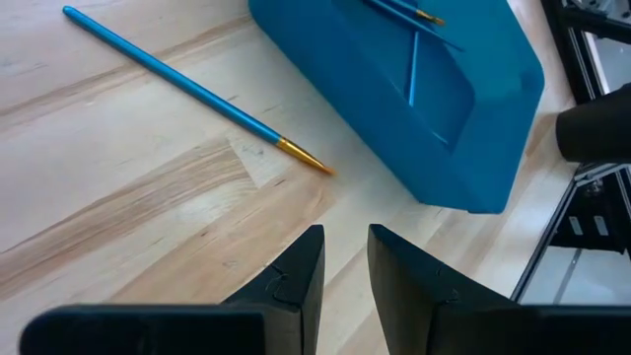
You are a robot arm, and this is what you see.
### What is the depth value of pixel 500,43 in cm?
Approx. 32.1 cm

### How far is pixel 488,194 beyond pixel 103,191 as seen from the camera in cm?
Approx. 9.2 cm

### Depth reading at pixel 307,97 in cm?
Approx. 24.2 cm

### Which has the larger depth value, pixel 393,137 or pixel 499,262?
Pixel 499,262

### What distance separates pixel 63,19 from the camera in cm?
Approx. 16.4 cm

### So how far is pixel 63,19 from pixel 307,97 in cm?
Approx. 14.8 cm

